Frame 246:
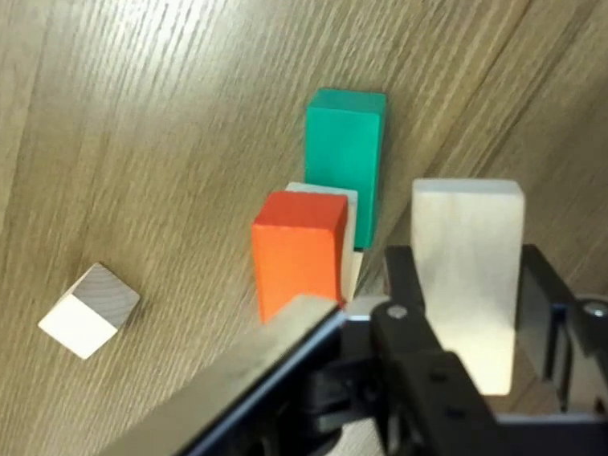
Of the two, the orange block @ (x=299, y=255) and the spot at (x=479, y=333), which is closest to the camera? It looks like the spot at (x=479, y=333) is nearer.
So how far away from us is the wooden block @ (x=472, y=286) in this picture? Depth: 16.3 centimeters.
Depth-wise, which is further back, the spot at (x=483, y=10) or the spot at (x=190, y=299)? The spot at (x=190, y=299) is further away.
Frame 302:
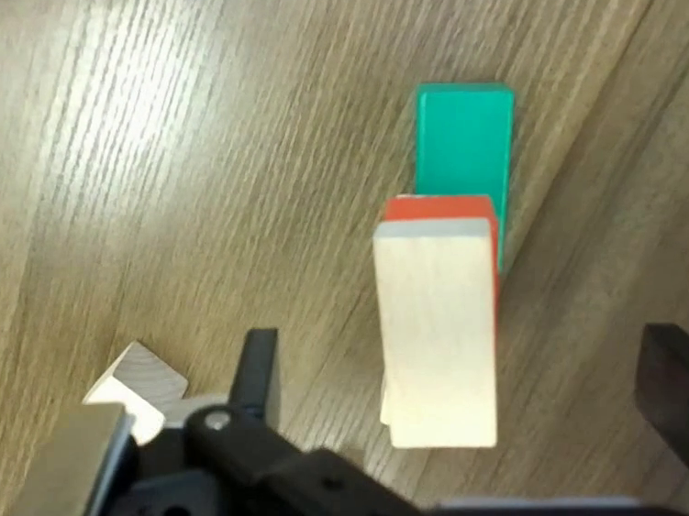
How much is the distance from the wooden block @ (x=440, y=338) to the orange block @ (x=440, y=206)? It's about 3.9 centimeters.
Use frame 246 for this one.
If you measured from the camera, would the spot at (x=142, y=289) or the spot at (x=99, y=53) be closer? The spot at (x=99, y=53) sits closer.
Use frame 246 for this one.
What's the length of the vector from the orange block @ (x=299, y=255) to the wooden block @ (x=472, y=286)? I get 6.6 centimeters.
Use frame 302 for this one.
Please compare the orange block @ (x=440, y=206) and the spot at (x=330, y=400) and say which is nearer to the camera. The orange block @ (x=440, y=206), it seems.
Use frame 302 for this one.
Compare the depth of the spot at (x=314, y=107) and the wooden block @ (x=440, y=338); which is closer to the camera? The wooden block @ (x=440, y=338) is closer.
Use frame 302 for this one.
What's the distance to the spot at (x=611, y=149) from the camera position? Estimated at 23.6 centimeters.
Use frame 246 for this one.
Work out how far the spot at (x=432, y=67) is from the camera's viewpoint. 23.9 centimeters from the camera.
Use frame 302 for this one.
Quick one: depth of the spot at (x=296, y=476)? About 9.2 centimeters from the camera.
